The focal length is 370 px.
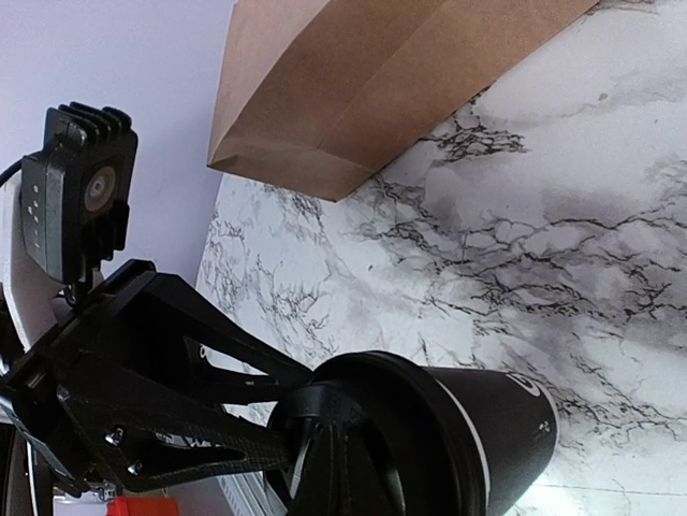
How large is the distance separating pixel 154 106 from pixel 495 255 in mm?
620

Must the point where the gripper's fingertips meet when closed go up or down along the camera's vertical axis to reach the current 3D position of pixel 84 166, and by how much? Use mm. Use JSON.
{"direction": "up", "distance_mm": 76}

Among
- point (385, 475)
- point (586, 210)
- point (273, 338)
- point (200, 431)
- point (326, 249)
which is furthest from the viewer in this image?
point (273, 338)

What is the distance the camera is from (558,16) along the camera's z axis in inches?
6.31

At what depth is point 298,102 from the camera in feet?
0.703

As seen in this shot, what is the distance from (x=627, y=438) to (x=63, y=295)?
0.844 feet

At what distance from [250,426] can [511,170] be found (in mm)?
188

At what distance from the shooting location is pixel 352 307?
29.3 cm

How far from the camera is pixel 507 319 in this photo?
185mm

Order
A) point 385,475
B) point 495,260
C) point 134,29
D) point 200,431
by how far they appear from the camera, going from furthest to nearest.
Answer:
point 134,29 → point 495,260 → point 200,431 → point 385,475

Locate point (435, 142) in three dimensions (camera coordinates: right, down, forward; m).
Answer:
(0.071, -0.079, 0.248)

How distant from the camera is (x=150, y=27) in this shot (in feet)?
1.731

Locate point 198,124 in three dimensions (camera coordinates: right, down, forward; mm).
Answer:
(-252, -241, 625)

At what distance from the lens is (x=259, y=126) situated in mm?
228

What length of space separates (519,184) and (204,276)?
0.558 m

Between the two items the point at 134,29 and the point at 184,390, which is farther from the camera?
the point at 134,29

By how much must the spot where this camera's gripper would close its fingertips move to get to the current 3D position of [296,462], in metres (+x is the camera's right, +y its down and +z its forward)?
(-0.014, 0.020, 0.020)

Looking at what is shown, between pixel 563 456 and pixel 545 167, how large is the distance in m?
0.152

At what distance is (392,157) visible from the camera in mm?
273

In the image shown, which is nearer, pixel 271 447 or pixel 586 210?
pixel 271 447

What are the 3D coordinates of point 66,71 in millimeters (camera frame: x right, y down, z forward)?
(-465, -317, 470)

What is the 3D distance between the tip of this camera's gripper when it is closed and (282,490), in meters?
0.046

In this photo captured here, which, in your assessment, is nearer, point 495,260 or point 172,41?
point 495,260

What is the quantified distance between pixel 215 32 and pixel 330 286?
1.869 ft

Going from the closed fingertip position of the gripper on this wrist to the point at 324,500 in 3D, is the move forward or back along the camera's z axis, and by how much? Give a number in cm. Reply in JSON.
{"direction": "back", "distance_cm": 3.3}

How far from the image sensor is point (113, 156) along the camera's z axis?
0.097 m

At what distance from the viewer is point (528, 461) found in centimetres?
10.7
